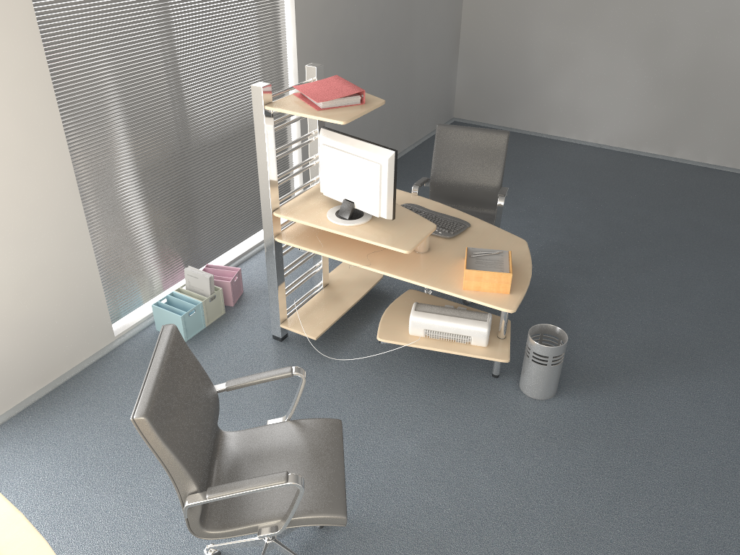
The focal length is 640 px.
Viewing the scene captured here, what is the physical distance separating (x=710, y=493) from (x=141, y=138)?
3.53 m

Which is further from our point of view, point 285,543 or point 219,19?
point 219,19

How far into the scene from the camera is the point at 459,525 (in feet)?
9.33

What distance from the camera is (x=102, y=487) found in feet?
9.84

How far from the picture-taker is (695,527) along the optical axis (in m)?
2.85

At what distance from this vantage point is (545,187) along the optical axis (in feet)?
19.7

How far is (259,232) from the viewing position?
5.07 metres

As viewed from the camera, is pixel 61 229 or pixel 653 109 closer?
pixel 61 229

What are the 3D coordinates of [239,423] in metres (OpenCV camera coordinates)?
(-0.68, 0.76, 3.36)

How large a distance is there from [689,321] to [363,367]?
218cm

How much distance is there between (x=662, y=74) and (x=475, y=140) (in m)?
3.23

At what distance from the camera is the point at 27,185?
10.3ft

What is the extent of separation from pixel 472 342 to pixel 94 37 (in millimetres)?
2544

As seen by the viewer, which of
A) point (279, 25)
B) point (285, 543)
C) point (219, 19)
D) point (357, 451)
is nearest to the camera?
point (285, 543)

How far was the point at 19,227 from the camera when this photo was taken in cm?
315

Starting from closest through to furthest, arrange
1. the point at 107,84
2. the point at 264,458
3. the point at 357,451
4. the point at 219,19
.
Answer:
1. the point at 264,458
2. the point at 357,451
3. the point at 107,84
4. the point at 219,19

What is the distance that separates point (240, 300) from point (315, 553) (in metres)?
2.01

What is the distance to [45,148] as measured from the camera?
316cm

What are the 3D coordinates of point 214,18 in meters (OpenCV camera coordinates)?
(-0.97, -1.62, 4.00)

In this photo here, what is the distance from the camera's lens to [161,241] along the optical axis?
4.12 meters

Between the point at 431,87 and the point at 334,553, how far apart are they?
17.5 feet

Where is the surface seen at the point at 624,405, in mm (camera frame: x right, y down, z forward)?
(1393, 699, 3514)

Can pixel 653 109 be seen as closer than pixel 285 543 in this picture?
No
